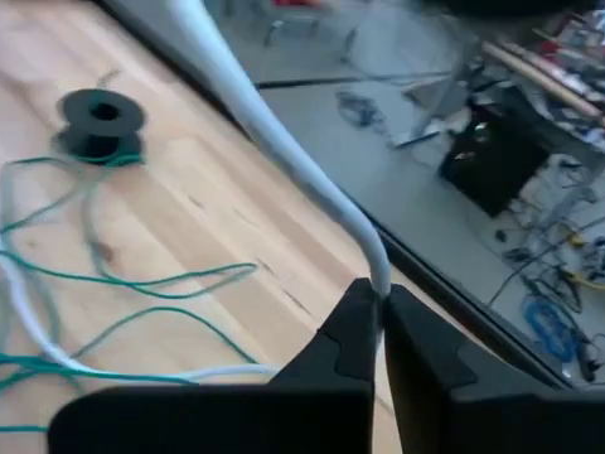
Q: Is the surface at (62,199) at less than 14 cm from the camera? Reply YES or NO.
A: NO
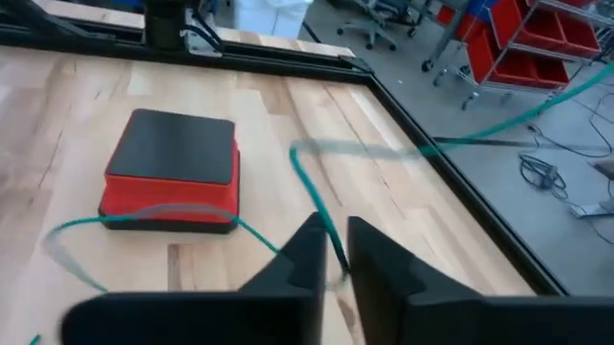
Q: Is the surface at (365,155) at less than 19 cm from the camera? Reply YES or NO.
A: NO
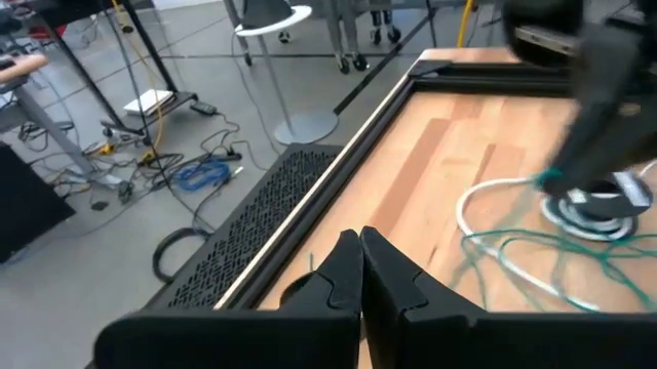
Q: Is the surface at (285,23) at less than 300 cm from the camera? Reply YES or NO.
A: YES
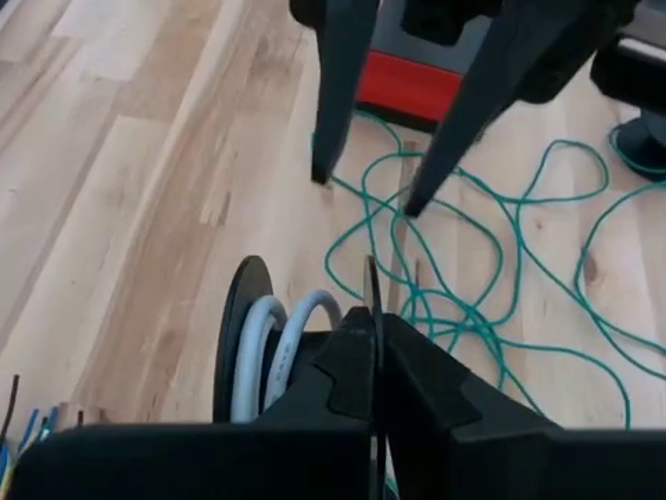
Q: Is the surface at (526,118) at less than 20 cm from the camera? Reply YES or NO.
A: NO
